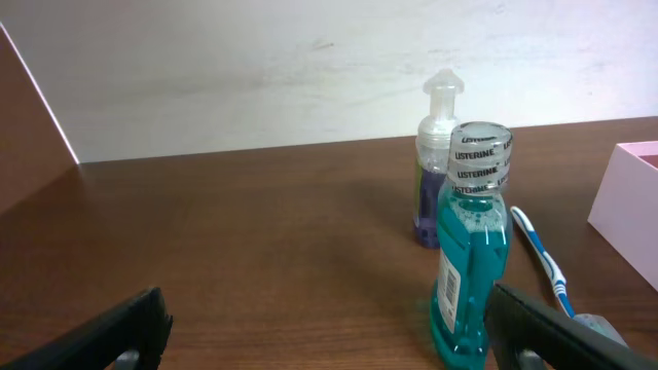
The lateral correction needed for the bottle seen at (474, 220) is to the right.
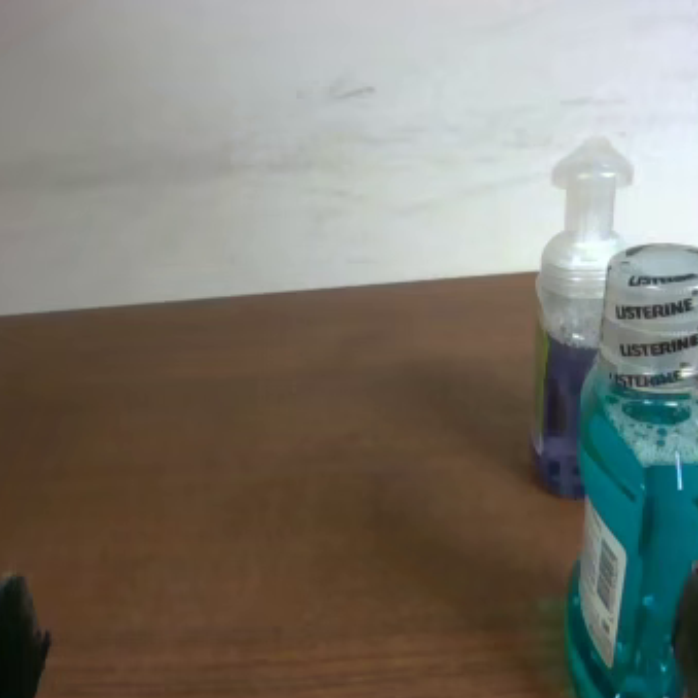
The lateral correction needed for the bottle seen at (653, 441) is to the right.
